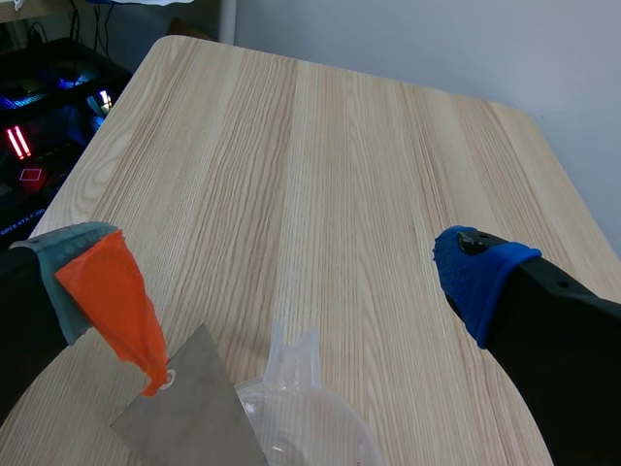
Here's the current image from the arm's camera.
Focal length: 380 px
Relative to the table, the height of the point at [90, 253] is 196 millimeters.
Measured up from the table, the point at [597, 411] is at 223 millimeters.
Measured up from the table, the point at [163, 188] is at 0 millimeters.
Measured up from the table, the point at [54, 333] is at 186 millimeters.
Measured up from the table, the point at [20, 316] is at 196 millimeters.
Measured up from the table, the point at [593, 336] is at 231 millimeters.
